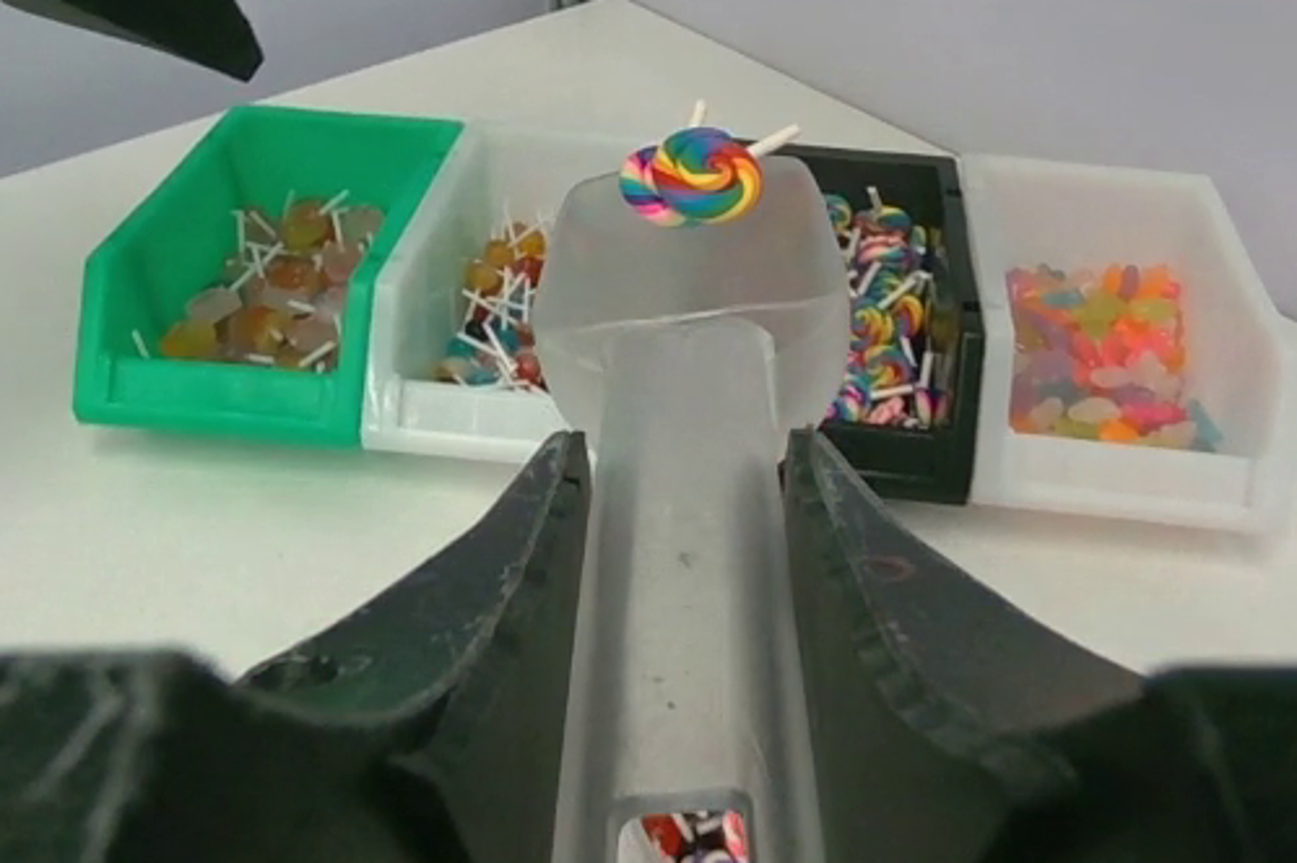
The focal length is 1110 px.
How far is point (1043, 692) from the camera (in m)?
0.067
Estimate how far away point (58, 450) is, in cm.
47.2
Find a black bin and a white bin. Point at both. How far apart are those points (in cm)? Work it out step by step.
Black bin: at (911, 463), depth ≈ 44.1 cm
White bin: at (1072, 217), depth ≈ 56.2 cm
Offset across the image ≈ 14.9 cm
Depth offset = 56.2 - 44.1 = 12.1 cm
Distance = √(offset across the image² + depth offset²) = √(14.9² + 12.1²) = 19.2 cm
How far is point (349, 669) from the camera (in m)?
0.071
